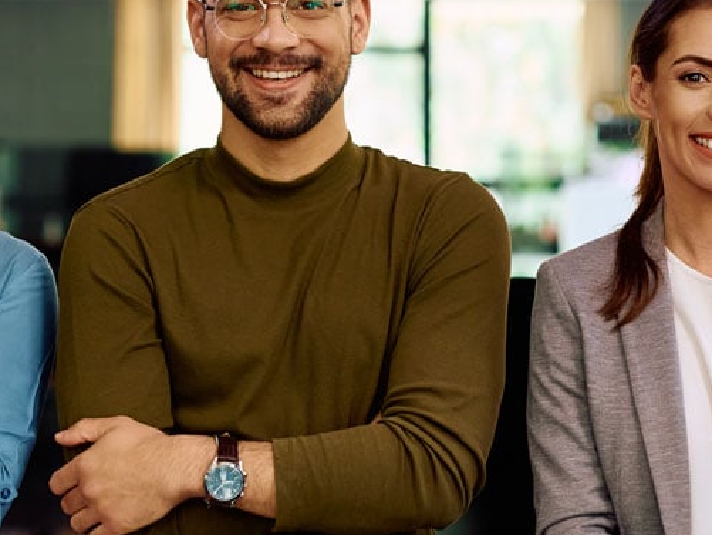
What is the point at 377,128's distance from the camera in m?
14.2

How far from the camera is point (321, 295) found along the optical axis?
172 centimetres

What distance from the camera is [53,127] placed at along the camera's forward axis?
1415 cm

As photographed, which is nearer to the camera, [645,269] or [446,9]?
[645,269]

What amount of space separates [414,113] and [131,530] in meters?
12.7

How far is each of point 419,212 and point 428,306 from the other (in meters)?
0.11

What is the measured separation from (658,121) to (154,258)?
1.90ft

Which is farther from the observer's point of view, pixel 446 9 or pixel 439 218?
pixel 446 9

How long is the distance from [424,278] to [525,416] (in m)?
0.36

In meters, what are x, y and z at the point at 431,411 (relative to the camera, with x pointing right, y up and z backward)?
(0.07, -0.14, -1.64)

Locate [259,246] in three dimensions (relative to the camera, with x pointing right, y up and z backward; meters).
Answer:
(-0.10, 0.02, -1.75)

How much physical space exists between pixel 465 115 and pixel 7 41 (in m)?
4.03

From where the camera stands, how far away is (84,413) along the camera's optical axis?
1680mm

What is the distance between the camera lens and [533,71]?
1459 cm

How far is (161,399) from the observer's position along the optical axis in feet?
5.55

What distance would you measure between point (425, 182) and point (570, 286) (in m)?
0.20

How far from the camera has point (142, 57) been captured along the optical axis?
14.0 meters

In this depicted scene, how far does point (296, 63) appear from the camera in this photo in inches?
67.9

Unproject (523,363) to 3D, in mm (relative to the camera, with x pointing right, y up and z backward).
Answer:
(202, -116, -1995)

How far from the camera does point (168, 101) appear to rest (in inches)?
559
